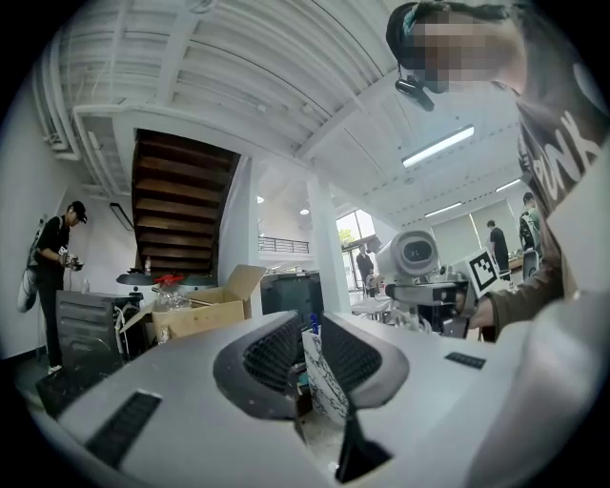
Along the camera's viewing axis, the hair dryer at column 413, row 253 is 0.19 m out.
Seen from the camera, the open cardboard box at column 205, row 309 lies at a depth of 0.69 m.
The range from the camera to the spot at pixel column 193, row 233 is 1.93 m.
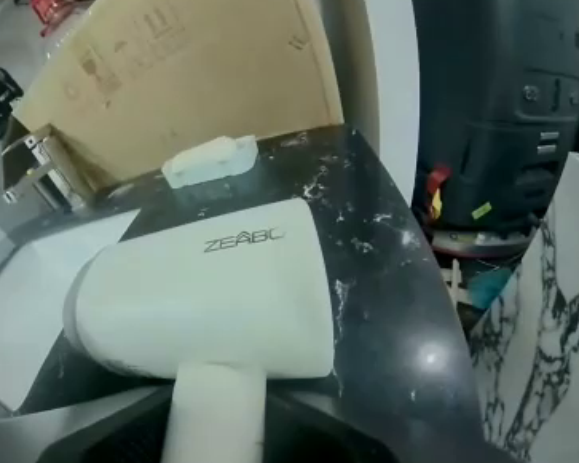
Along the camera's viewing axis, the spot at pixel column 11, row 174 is 0.35 m out.
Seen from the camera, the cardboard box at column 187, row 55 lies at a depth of 0.26 m.
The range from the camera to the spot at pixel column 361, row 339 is 0.12 m.
